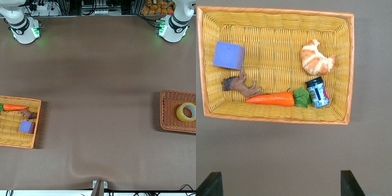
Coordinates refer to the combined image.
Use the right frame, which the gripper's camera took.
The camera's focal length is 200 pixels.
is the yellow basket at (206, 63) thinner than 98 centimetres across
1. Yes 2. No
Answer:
1.
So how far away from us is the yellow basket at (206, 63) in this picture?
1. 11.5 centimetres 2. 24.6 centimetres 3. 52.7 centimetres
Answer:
3.
